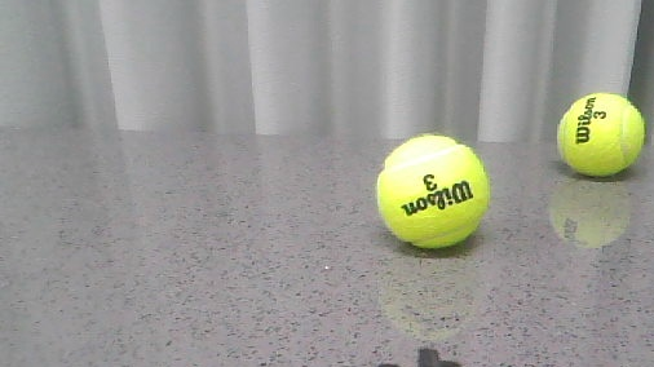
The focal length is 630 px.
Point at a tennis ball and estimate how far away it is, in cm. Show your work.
Position in the image: (432, 185)
Opposite edges: (376, 191), (489, 191)
Span in pixels = 489 - 376 = 113 px
True span ≈ 6.7 cm
Depth = focal length * true span / span in pixels = 630 * 6.7 / 113 = 37.4 cm
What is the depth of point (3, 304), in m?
0.325
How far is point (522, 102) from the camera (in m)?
0.644
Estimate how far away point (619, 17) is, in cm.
60.3
